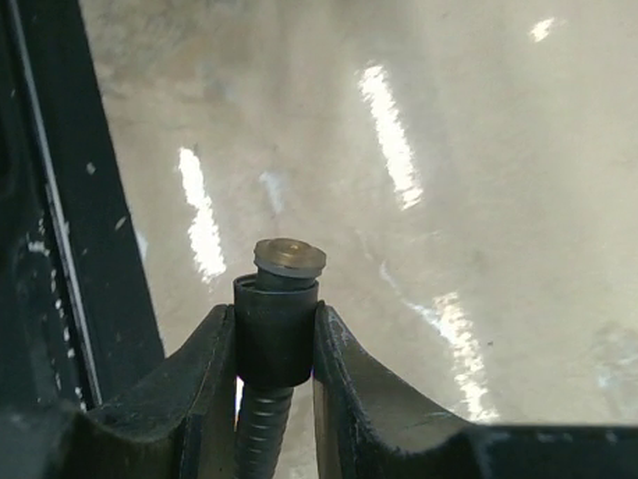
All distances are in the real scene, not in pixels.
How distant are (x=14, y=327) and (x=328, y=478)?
20.0cm

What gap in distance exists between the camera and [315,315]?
5.38 inches

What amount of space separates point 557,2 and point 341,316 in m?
0.172

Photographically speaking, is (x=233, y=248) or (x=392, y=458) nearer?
(x=392, y=458)

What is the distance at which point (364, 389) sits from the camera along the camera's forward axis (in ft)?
0.290

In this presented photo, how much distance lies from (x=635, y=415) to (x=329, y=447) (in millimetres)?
180

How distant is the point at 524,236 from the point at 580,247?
23mm

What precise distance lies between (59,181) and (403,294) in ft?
0.577

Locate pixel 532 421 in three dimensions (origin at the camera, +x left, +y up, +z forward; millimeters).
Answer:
(-87, -74, 227)

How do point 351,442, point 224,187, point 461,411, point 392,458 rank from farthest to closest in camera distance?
point 224,187
point 461,411
point 351,442
point 392,458

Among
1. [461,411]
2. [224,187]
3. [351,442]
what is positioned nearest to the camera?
[351,442]

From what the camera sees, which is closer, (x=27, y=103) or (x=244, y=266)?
(x=244, y=266)

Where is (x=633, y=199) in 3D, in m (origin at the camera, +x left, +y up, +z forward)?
(-0.132, 0.017, 0.239)

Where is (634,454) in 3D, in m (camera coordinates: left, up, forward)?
(-0.019, -0.013, 0.033)

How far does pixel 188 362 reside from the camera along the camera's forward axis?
0.098 metres

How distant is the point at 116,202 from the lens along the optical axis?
0.259 m

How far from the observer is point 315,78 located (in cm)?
25.7

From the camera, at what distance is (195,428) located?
0.235 feet

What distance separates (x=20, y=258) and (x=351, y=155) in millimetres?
162

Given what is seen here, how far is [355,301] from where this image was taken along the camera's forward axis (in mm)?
240

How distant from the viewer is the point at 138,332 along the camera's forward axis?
24.3 centimetres

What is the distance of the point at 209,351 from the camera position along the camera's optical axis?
0.105 m

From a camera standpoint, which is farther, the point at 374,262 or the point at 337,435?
the point at 374,262
